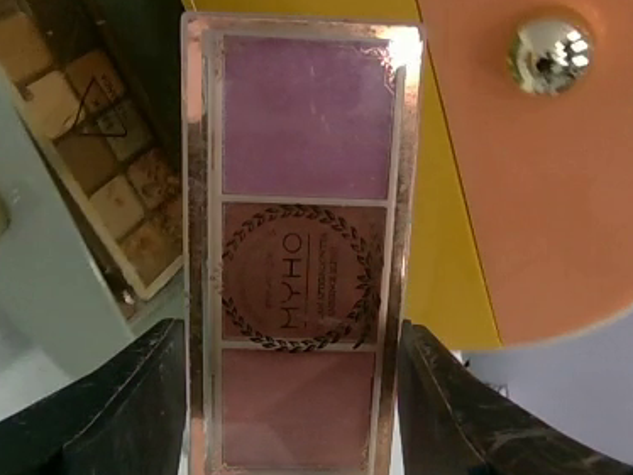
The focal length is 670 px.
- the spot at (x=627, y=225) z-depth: 195 millimetres
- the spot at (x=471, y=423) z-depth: 87 millimetres
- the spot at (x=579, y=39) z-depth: 163 millimetres
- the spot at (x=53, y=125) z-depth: 225 millimetres
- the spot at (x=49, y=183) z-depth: 180 millimetres
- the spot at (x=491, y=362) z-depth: 725 millimetres
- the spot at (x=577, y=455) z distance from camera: 74 millimetres
